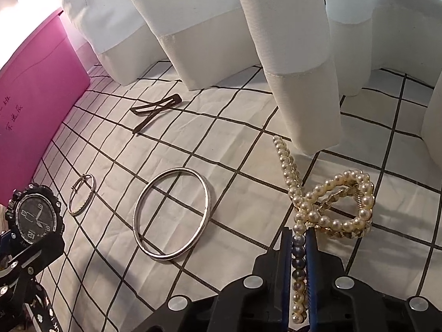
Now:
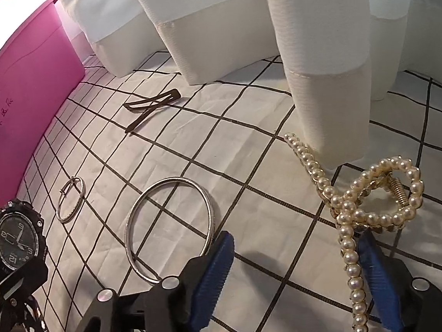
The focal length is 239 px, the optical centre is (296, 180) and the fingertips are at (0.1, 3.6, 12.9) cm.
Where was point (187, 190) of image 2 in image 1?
[188, 178]
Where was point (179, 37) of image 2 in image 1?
[179, 47]
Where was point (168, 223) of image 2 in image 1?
[171, 207]
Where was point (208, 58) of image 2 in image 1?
[205, 66]
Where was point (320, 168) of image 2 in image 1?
[292, 164]
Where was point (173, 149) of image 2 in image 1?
[176, 145]
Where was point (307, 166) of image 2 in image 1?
[281, 162]
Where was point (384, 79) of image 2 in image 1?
[357, 76]
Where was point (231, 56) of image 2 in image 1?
[225, 64]
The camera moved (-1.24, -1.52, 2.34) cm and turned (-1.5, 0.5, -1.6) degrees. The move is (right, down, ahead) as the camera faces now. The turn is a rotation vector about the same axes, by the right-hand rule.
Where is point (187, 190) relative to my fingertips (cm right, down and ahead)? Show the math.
Same point in image 1: (188, 178)
Lens distortion: too large to triangulate
Depth ≈ 14.7 cm
Right of the camera ≈ -7.3 cm
Down from the camera ≈ 0.6 cm
Offset = (right, down, depth) - fingertips = (-7.3, 0.6, 14.7) - (0.1, 3.6, 12.9) = (-7.4, -3.0, 1.8) cm
Between the fingers? no
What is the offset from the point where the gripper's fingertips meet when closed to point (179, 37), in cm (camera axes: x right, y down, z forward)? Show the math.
Same point in image 1: (179, 47)
Lens distortion: too large to triangulate
Depth ≈ 15.5 cm
Right of the camera ≈ -9.8 cm
Down from the camera ≈ -12.0 cm
Offset = (right, down, depth) - fingertips = (-9.8, -12.0, 15.5) - (0.1, 3.6, 12.9) = (-9.9, -15.6, 2.6) cm
Between the fingers? no
